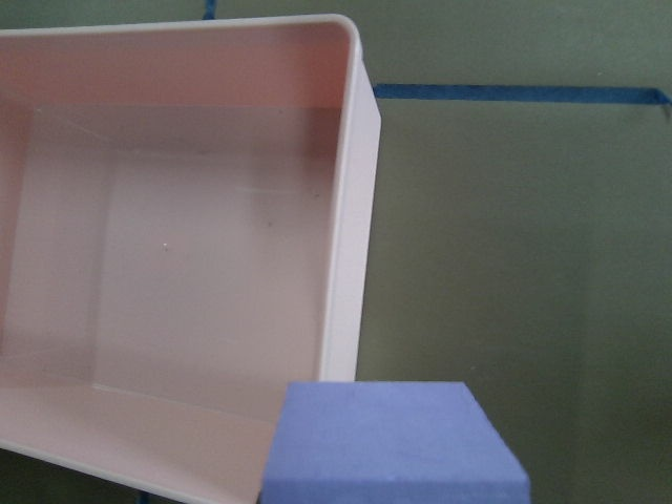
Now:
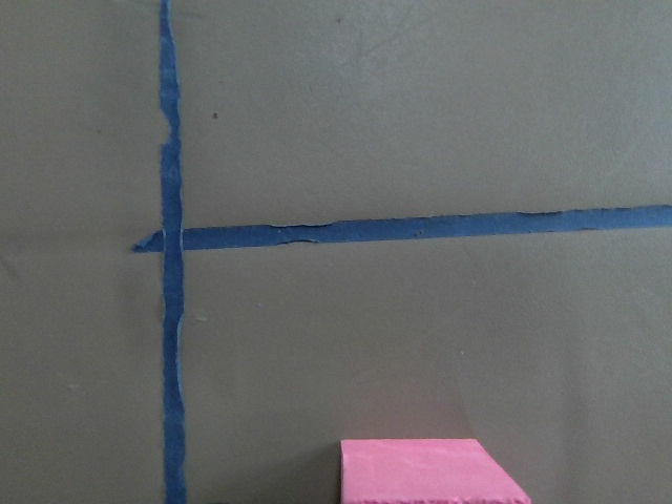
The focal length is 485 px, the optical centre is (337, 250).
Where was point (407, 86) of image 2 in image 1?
out of view
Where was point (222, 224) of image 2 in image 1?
out of view
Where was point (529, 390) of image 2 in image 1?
out of view
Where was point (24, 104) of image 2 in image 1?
out of view
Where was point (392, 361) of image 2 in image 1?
out of view
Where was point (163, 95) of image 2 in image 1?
out of view
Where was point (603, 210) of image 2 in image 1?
out of view
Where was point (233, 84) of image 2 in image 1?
out of view
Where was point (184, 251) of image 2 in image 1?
out of view
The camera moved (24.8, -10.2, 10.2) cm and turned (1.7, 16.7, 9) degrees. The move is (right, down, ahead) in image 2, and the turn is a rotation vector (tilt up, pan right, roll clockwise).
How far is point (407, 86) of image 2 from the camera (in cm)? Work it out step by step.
Match in image 1: out of view, so can't triangulate
Estimated depth ≈ 22.9 cm
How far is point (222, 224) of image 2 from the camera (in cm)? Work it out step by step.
Match in image 1: out of view, so can't triangulate
Estimated depth ≈ 22.4 cm
